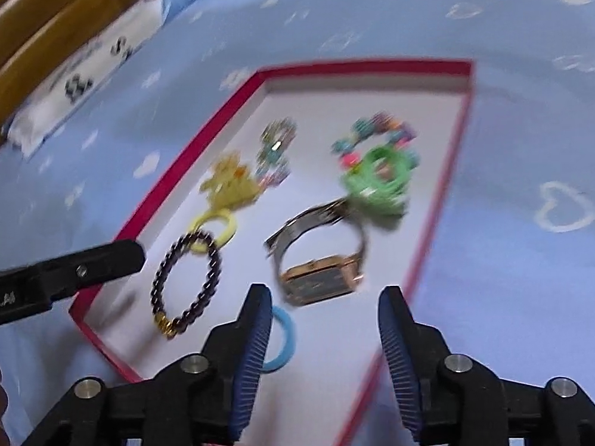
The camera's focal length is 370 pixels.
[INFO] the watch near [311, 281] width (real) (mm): 57
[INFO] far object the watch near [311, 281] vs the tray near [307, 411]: watch
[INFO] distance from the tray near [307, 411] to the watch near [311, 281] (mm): 65
